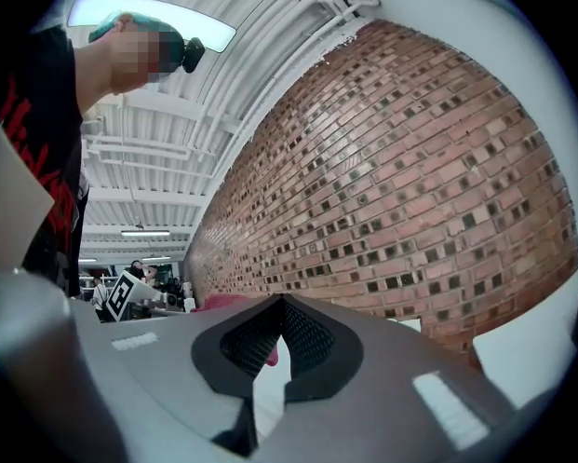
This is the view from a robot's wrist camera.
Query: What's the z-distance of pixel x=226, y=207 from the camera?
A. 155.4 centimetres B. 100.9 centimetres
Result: A
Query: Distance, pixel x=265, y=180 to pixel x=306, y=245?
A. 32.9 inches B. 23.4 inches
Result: B
